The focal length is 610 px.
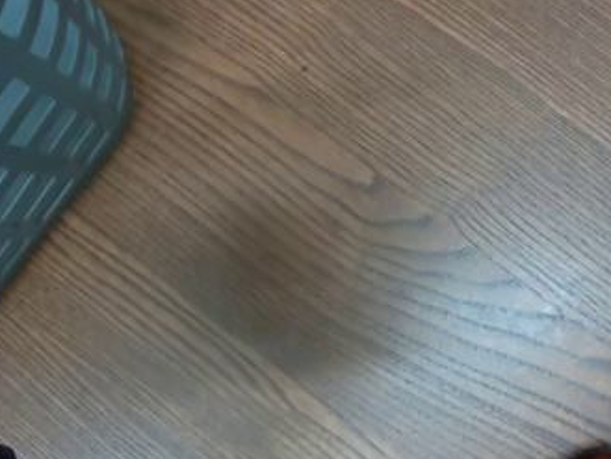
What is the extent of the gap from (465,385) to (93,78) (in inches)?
9.84

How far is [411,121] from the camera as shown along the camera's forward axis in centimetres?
34.9

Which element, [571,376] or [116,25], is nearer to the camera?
[571,376]

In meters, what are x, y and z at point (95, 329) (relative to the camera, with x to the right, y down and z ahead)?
(-0.123, 0.059, 0.356)

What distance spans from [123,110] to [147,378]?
0.15 m

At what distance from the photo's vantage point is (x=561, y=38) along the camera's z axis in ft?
1.13

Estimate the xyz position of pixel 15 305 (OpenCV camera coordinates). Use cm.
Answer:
(-17.1, 4.5, 36.1)

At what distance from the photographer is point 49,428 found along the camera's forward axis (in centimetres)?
35.6

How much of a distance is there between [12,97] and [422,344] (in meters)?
0.24

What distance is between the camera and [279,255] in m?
0.35

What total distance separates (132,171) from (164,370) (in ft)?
0.39

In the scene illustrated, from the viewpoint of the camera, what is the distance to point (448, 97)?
348 mm

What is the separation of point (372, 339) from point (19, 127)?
209mm

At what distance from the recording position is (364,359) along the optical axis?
0.34 meters

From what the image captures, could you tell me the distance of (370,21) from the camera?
35.3 centimetres

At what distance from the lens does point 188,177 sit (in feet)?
1.17

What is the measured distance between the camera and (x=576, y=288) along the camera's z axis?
336 mm

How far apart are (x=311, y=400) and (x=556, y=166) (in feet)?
0.64

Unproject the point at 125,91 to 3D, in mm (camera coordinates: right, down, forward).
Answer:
(-95, -72, 330)
